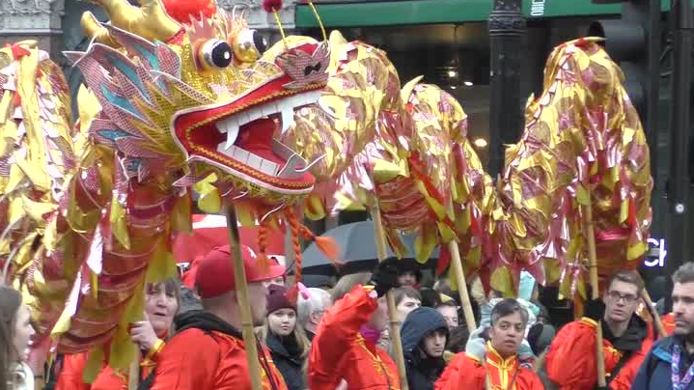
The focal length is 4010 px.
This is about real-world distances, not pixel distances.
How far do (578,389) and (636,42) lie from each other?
2.11m

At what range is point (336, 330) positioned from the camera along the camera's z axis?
15.7m

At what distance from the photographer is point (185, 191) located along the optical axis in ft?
43.4

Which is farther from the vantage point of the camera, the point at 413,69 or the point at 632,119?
the point at 413,69

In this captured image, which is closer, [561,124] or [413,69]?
[561,124]

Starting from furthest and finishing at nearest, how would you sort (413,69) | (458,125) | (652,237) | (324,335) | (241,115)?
(413,69) > (652,237) > (458,125) > (324,335) > (241,115)

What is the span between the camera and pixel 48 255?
50.1ft

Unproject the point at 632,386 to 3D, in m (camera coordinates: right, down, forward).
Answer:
(1.23, 0.82, 17.21)

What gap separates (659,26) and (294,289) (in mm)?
2163

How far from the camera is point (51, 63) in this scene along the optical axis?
742 inches

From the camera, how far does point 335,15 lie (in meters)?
40.1

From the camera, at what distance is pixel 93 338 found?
13.8m

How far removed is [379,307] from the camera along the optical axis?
58.8 feet

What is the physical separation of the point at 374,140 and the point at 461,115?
1710 millimetres

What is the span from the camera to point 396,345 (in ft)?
57.2

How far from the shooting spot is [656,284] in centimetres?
2378

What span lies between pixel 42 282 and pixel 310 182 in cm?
260

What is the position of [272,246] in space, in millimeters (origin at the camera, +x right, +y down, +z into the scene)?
(-293, 204, 15809)

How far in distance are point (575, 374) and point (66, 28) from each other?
23.7m

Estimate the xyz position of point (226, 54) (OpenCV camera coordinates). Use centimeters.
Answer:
(-38, -45, 1276)

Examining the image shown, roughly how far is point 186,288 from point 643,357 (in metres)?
2.85

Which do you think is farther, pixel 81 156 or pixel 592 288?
pixel 592 288

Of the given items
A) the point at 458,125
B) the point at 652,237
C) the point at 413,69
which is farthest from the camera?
the point at 413,69
